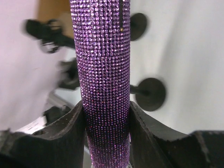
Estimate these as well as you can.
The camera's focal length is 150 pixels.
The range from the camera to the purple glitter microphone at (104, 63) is 9.2 cm.
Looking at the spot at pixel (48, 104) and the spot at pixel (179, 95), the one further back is the spot at pixel (48, 104).
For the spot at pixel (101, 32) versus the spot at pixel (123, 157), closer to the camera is the spot at pixel (101, 32).
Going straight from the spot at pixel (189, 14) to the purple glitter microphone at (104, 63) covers 47.4 cm.
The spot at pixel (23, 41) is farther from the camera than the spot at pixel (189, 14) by 29.0 cm.
